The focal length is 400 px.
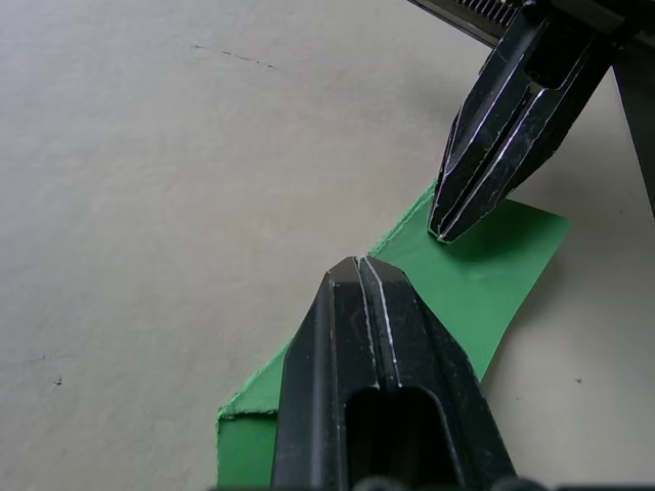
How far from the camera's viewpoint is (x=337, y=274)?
0.087 metres

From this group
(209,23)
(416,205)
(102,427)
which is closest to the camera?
(102,427)

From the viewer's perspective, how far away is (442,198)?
12.5cm

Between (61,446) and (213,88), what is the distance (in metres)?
0.116

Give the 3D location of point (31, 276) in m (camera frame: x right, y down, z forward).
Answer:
(-0.071, 0.008, 0.096)

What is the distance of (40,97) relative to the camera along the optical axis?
122 millimetres

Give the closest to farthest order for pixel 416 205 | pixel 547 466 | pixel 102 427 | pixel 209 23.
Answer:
pixel 102 427 → pixel 547 466 → pixel 416 205 → pixel 209 23

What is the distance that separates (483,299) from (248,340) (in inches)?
2.68

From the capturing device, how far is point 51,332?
0.299 ft

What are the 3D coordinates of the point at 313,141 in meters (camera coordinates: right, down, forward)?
(-0.005, -0.036, 0.143)

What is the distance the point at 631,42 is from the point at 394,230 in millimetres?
84

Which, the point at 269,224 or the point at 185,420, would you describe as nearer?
the point at 185,420

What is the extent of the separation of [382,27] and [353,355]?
0.586 ft

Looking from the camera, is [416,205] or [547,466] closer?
[547,466]

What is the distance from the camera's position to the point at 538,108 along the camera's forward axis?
114 mm

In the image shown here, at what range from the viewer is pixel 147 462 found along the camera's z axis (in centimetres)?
8.4

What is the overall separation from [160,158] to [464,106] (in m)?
0.096

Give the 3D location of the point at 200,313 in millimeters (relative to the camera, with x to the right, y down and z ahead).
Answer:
(-32, 18, 102)

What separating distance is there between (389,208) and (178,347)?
7.7 cm

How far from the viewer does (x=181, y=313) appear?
0.331 ft

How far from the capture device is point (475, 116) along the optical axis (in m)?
0.123

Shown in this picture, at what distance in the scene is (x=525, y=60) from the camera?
11.7cm

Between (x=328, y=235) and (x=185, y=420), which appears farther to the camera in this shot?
(x=328, y=235)
